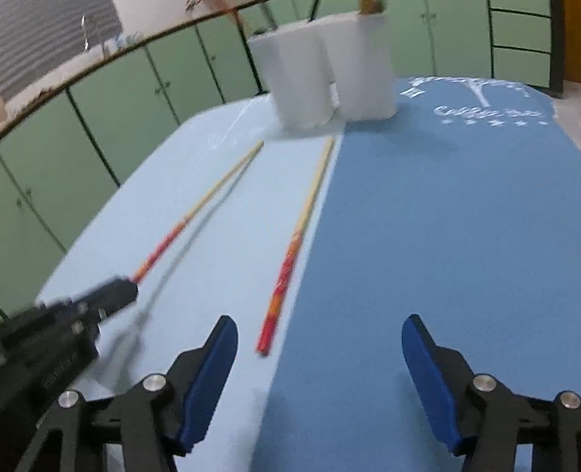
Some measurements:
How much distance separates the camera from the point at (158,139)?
1549 millimeters
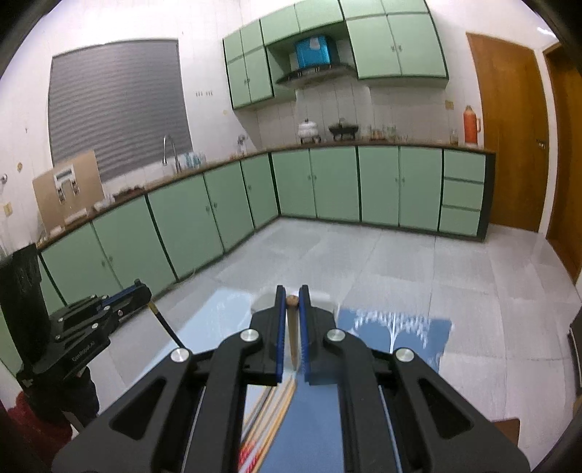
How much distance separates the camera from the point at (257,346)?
74 millimeters
